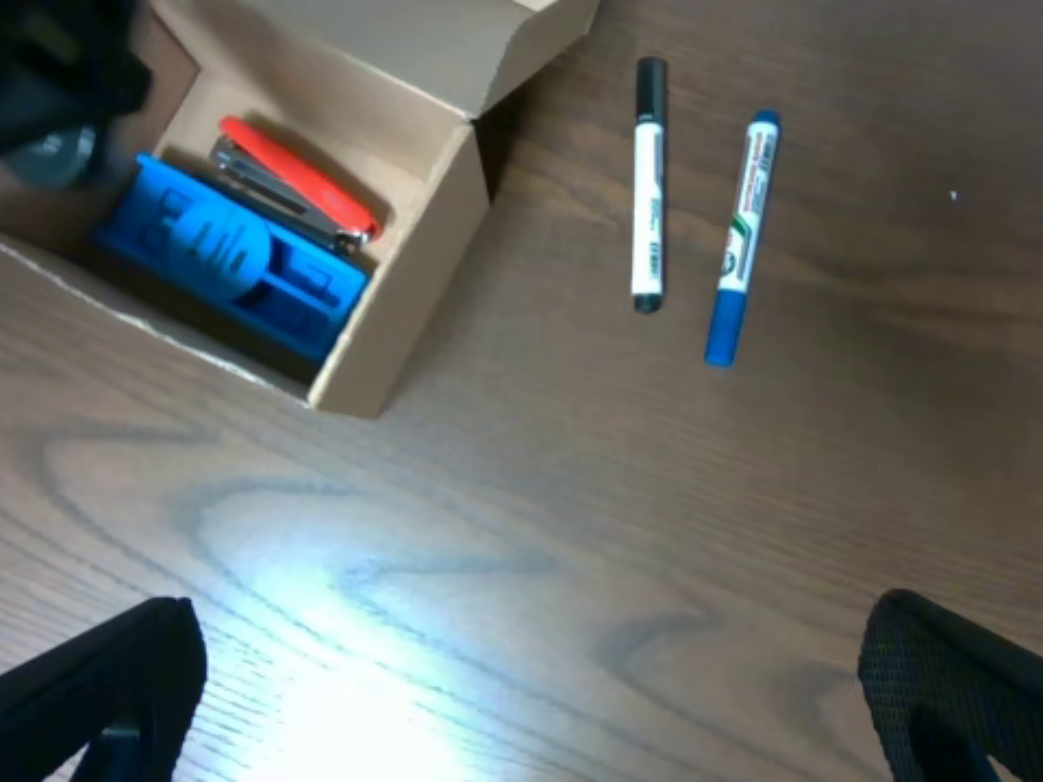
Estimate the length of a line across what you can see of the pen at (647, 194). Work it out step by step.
Actual span ~ 14.1 cm
Endpoints: (647, 57), (647, 311)
Span in pixels = 311 - 57 = 254 px
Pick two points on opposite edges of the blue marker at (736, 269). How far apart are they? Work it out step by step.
Actual span ~ 13.9 cm
Endpoints: (718, 366), (768, 112)
Span in pixels = sqrt((768 - 718)**2 + (366 - 112)**2) = 259 px
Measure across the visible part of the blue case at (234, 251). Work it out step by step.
Actual span ~ 4.9 cm
Endpoints: (208, 300), (254, 216)
Span in pixels = sqrt((254 - 208)**2 + (300 - 216)**2) = 96 px
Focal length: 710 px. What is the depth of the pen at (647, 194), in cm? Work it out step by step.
Distance from the camera = focal length * actual span / span in pixels = 710 * 14.1 / 254 = 39.4 cm
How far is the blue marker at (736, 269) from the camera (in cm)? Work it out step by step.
Distance from the camera = focal length * actual span / span in pixels = 710 * 13.9 / 259 = 38.1 cm
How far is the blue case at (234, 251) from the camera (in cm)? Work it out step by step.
Distance from the camera = focal length * actual span / span in pixels = 710 * 4.9 / 96 = 36.2 cm
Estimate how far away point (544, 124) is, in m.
0.390
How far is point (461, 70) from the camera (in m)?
0.290
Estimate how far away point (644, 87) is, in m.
0.381
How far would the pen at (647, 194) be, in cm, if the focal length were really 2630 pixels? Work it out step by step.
Distance from the camera = focal length * actual span / span in pixels = 2630 * 14.1 / 254 = 146.0 cm
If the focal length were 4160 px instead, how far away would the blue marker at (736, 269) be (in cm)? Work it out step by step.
Distance from the camera = focal length * actual span / span in pixels = 4160 * 13.9 / 259 = 223.3 cm
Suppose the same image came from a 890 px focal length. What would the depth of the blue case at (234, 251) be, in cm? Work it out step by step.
Distance from the camera = focal length * actual span / span in pixels = 890 * 4.9 / 96 = 45.4 cm
